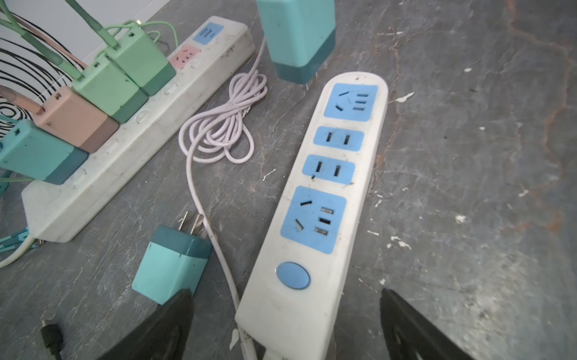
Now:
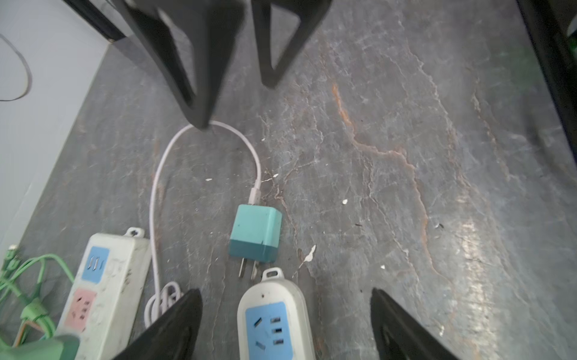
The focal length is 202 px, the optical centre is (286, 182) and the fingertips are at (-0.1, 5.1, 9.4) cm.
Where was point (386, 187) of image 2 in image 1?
[525, 70]
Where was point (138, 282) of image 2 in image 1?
[236, 61]
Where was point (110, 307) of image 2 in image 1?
[208, 62]
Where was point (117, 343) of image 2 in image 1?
[199, 93]
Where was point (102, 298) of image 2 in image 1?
[204, 54]
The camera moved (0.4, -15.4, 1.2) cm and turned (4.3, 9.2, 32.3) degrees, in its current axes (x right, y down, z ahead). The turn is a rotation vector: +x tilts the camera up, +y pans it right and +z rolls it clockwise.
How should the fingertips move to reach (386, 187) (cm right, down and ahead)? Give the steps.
Same point in image 1: (525, 70)
Lens distortion: small
Without the rotation = (525, 70) rotated by (-4.3, -9.2, -32.3) degrees = (380, 18)
Shift in y = 18 - 187 = -169 px
Pixels from centre = 18 - 182 = -164 px
Depth = (focal length · move down - pixels from centre · move ahead) / shift = (202 · (-15.4) - (-164) · 1.2) / (-169) = (-3110.8 - (-196.8)) / (-169) = -2914 / (-169) = 17.2 cm
Right of the camera = (x - centre x) · depth / focal length = (386 - 286) · 17.2 / 202 = 8.5 cm
Down from the camera = (y - centre y) · depth / focal length = (187 - 182) · 17.2 / 202 = 0.4 cm
Offset = (right, down, depth) - fingertips = (8.5, 0.4, 17.2) - (-0.1, 5.1, 9.4) = (8.6, -4.7, 7.8) cm
Is that point where the fingertips would close? no
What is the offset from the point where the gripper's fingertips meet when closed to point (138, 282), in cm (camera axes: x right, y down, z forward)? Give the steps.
Same point in image 1: (236, 61)
Lens distortion: small, but non-square pixels can throw off triangulation
Depth by eye ≈ 22.4 cm
Right of the camera ≈ -16.5 cm
Down from the camera ≈ 10.4 cm
Offset = (right, down, depth) - fingertips = (-16.5, 10.4, 22.4) - (-0.1, 5.1, 9.4) = (-16.4, 5.3, 13.0) cm
Is that point where the fingertips would close? no
